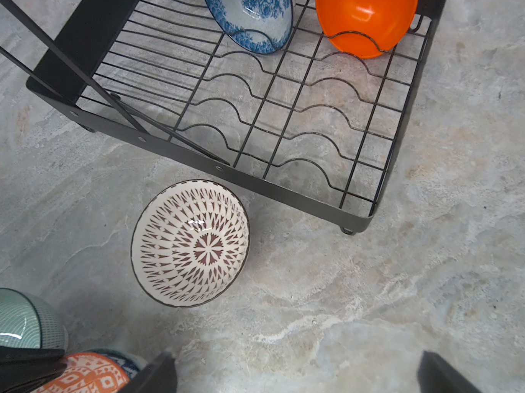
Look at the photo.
the lattice bowl near (190, 242) forward offset from the jaw tips along the approach axis (millimeters): 184
the lattice bowl near (190, 242) side relative to gripper (left/right): left
